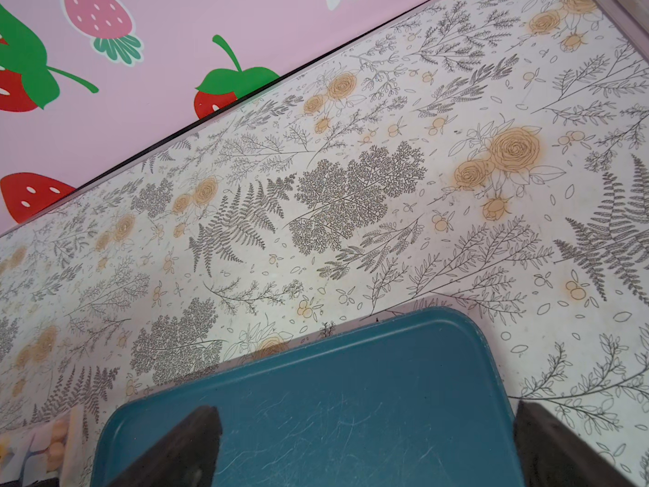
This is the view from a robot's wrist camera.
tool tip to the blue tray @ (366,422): 0.151 m
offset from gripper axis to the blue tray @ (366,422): left 0.001 m / down 0.122 m
